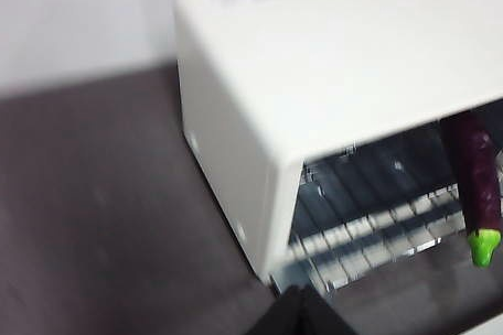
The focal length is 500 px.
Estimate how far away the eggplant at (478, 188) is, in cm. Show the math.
True size ≈ 3.5 cm
Edge pixels: (459, 193), (498, 183)
Size in pixels = sqrt((498 - 459)^2 + (193 - 183)^2) = 40 px
Depth = focal length * true size / size in pixels = 500 * 3.5 / 40 = 43.8 cm
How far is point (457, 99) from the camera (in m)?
0.37
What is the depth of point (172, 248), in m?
0.50
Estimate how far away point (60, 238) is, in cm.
49.4
